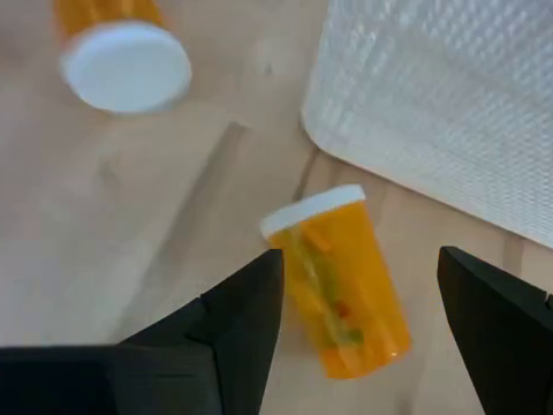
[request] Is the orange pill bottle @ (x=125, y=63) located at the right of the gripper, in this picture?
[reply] no
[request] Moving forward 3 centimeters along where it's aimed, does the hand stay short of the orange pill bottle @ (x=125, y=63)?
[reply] yes
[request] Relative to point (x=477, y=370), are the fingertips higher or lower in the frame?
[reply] higher
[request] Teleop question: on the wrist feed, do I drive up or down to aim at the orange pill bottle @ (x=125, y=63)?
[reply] up
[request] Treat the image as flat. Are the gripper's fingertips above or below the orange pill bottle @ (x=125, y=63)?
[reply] below
